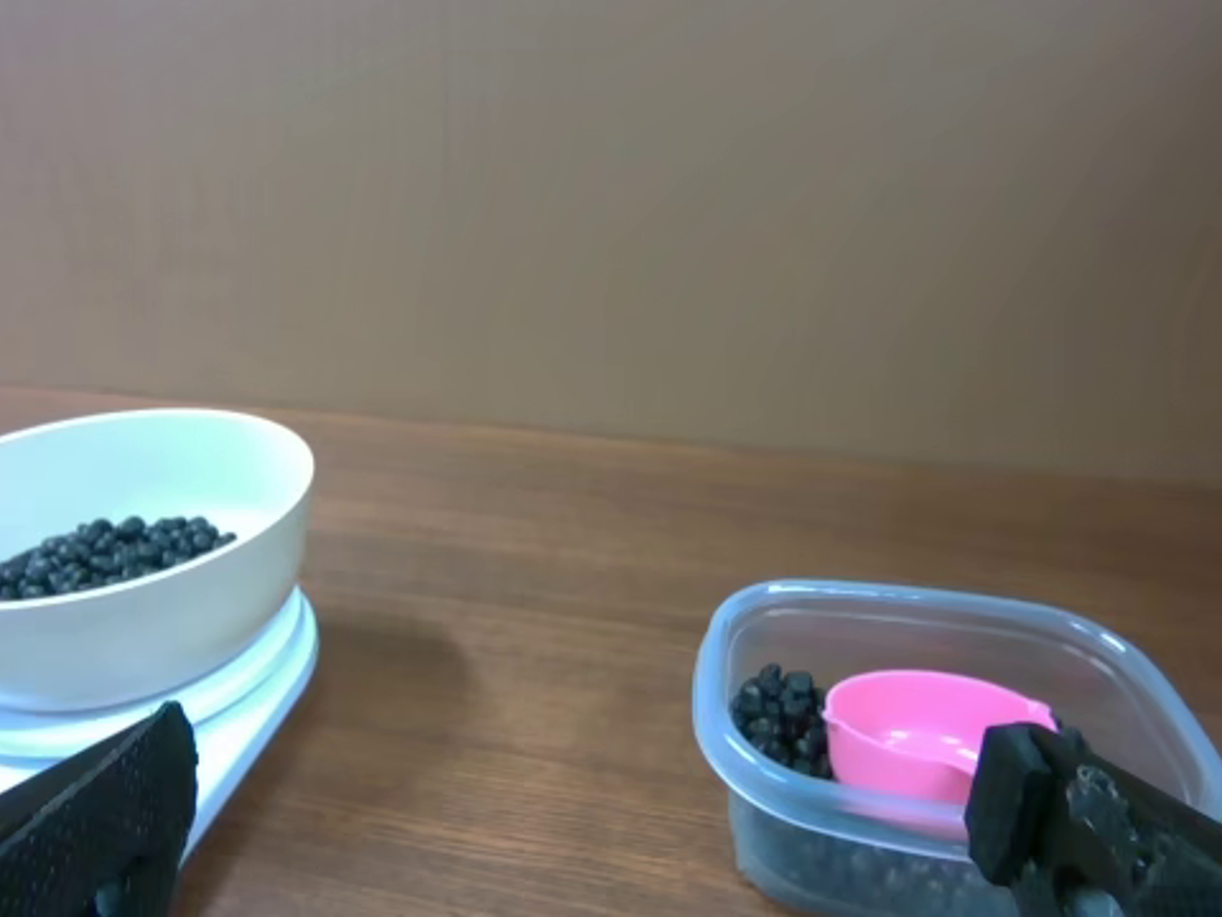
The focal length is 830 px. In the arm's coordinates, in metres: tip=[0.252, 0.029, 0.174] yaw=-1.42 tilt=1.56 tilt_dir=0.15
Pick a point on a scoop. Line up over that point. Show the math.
Scoop: pixel (907, 717)
Going straight down, the gripper lands: below the image
Offset right in the image ~ 0.119 m
Offset up in the image ~ 0.166 m
Image right, in the arm's axes = (cos(yaw), sin(yaw)) = (cos(-1.42), sin(-1.42)) = (0.150, -0.989)
Image up, in the arm's axes = (-sin(yaw), cos(yaw)) = (0.989, 0.150)
Move = offset right * image right + offset up * image up = 0.119 * (0.150, -0.989) + 0.166 * (0.989, 0.150) = (0.182, -0.093) m
Goal = tip + move = (0.252, 0.029) + (0.182, -0.093) = (0.434, -0.064) m
Length of the move = sqrt(0.182**2 + (-0.093)**2) = 0.204 m
Lined up to begin with (within 0.02 m)? 0.204 >= 0.02, so no
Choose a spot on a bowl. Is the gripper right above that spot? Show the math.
Bowl: pixel (77, 650)
Going straight down, the gripper lands: below the image
Offset right in the image ~ -0.172 m
Offset up in the image ~ 0.148 m
Image right, in the arm's axes = (cos(yaw), sin(yaw)) = (cos(-1.42), sin(-1.42)) = (0.150, -0.989)
Image up, in the arm's axes = (-sin(yaw), cos(yaw)) = (0.989, 0.150)
Move = offset right * image right + offset up * image up = -0.172 * (0.150, -0.989) + 0.148 * (0.989, 0.150) = (0.121, 0.192) m
Goal = tip + move = (0.252, 0.029) + (0.121, 0.192) = (0.373, 0.221) m
Length of the move = sqrt(0.121**2 + 0.192**2) = 0.227 m
Lined up (within 0.02 m)? 0.227 >= 0.02, so no
